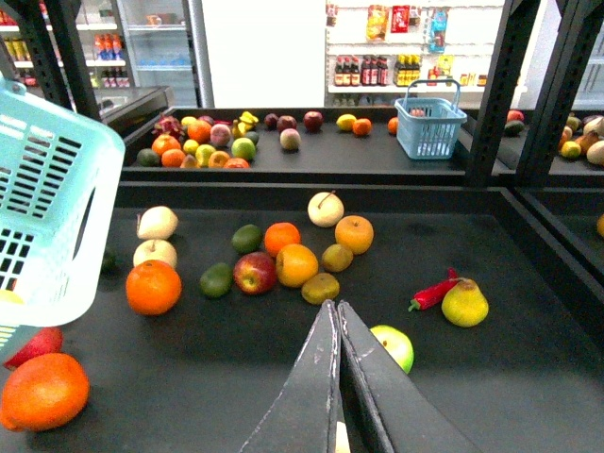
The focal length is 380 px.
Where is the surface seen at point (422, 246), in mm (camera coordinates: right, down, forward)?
(278, 35, 866)

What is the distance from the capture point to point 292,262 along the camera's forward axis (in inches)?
28.21

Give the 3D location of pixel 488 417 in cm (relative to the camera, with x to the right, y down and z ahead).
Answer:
(25.8, 25.8, 51.5)

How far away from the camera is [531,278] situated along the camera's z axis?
765mm

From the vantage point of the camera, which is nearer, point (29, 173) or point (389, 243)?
point (29, 173)

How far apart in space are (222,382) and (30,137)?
0.419 meters

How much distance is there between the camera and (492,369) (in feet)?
1.901

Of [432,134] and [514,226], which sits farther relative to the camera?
[432,134]

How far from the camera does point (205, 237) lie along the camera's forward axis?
90.5cm

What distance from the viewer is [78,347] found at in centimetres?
62.2

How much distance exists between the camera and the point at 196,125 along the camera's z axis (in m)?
1.481

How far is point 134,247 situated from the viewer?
869 millimetres

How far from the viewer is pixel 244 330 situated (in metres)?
0.650

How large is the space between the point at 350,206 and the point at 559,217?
568 millimetres

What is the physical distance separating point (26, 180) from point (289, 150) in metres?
1.018

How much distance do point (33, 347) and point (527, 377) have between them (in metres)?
0.742

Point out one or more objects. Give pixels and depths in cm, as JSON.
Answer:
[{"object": "green apple", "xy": [394, 343], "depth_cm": 54.1}, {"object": "red chilli", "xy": [433, 293], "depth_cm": 68.9}]

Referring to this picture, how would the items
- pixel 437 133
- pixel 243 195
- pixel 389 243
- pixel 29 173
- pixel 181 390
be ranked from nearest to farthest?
1. pixel 29 173
2. pixel 181 390
3. pixel 389 243
4. pixel 243 195
5. pixel 437 133
